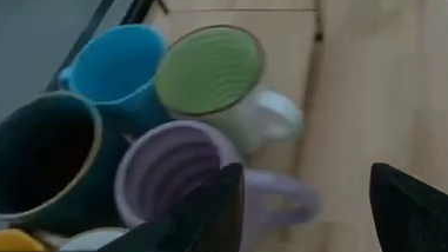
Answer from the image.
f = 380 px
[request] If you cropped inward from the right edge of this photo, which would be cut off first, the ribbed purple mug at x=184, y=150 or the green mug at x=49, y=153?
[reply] the ribbed purple mug
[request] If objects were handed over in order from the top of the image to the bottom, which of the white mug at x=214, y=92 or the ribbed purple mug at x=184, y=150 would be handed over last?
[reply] the ribbed purple mug
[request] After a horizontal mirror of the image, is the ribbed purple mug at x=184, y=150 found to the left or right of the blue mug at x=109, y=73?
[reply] left
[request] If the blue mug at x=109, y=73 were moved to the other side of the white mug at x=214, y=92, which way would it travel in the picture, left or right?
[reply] right
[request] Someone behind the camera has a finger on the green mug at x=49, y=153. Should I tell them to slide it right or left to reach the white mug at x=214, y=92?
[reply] right
